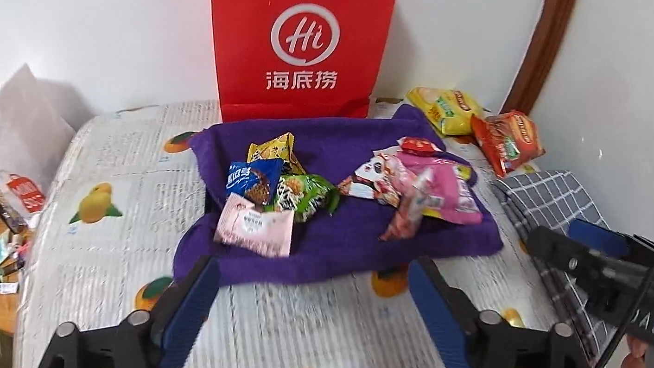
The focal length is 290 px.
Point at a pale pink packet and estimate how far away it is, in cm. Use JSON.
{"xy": [266, 233], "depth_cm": 26.6}
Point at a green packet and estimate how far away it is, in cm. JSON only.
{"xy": [301, 195], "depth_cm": 28.6}
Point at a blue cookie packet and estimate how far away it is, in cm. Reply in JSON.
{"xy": [253, 180], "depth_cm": 29.6}
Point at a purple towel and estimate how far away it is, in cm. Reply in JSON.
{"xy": [346, 237], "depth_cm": 30.9}
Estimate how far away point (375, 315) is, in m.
0.26
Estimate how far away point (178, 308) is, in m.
0.07
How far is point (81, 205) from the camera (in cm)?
28.8
